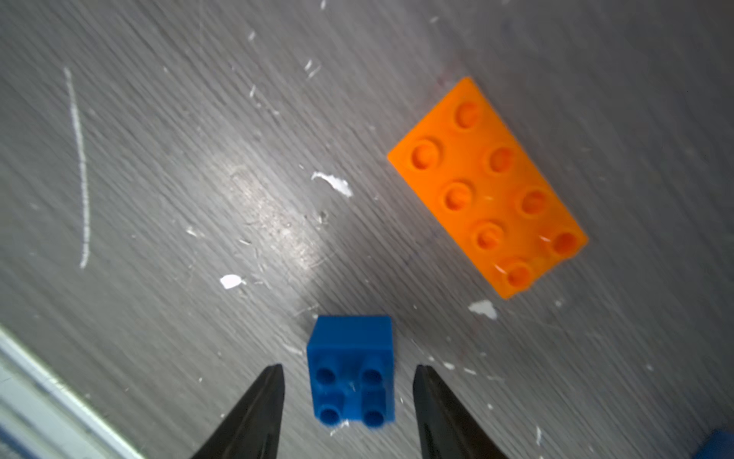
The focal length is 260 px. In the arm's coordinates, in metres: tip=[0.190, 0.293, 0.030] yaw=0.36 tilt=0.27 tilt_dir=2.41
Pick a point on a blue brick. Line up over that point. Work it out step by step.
Blue brick: at (351, 374)
Spot straight below the gripper: (360, 377)
Error right in the image ≈ -0.003 m
Error up in the image ≈ 0.004 m
Image right, in the arm's axes = (cos(yaw), sin(yaw)) = (cos(0.36), sin(0.36)) = (0.936, 0.352)
Image up, in the arm's axes = (-sin(yaw), cos(yaw)) = (-0.352, 0.936)
Move = error right · image right + error up · image up = -0.003 · (0.936, 0.352) + 0.004 · (-0.352, 0.936) = (-0.004, 0.003) m
Target = tip + move = (0.190, 0.293) + (-0.004, 0.003) = (0.186, 0.296) m
Distance to move = √((-0.004)² + 0.003²) = 0.005 m
Lined up before the move (within 0.02 m)? 0.005 < 0.02, so yes
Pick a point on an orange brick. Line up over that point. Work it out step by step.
Orange brick: at (488, 186)
Spot straight below the gripper: (360, 377)
Error right in the image ≈ 0.038 m
Error up in the image ≈ 0.066 m
Image right, in the arm's axes = (cos(yaw), sin(yaw)) = (cos(0.36), sin(0.36)) = (0.936, 0.352)
Image up, in the arm's axes = (-sin(yaw), cos(yaw)) = (-0.352, 0.936)
Move = error right · image right + error up · image up = 0.038 · (0.936, 0.352) + 0.066 · (-0.352, 0.936) = (0.012, 0.075) m
Target = tip + move = (0.190, 0.293) + (0.012, 0.075) = (0.202, 0.368) m
Distance to move = √(0.012² + 0.075²) = 0.076 m
Lined up before the move (within 0.02 m)? 0.076 ≥ 0.02, so no
